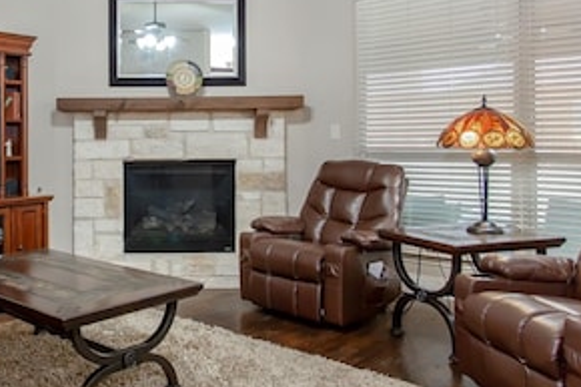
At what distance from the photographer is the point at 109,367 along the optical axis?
264cm

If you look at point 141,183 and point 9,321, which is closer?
point 9,321

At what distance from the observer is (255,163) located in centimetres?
526

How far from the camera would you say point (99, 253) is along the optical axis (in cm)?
510

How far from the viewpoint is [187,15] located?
16.8 feet

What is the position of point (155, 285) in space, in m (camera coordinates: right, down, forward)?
(-0.63, 0.42, 2.83)

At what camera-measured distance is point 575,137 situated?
4429mm

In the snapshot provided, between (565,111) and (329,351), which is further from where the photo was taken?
(565,111)

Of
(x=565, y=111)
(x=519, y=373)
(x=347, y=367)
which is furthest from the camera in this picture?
(x=565, y=111)

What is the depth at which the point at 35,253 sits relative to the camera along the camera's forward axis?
137 inches

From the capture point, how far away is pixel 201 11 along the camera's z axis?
202 inches

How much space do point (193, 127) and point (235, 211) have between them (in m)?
0.79

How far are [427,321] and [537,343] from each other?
1686 mm

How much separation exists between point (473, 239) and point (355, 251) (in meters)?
0.66

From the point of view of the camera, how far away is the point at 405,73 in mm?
5029

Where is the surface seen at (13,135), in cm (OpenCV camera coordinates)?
(-220, -45, 461)

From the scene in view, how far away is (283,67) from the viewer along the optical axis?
5.37 metres

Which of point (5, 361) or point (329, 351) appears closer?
point (5, 361)

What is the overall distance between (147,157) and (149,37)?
1.03m

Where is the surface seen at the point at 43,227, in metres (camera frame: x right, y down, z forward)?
(-1.90, 0.27, 4.57)

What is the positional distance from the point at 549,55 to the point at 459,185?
3.51ft

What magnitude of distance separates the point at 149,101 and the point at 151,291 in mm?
2589

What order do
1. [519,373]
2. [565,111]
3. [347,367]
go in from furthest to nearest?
[565,111] > [347,367] > [519,373]
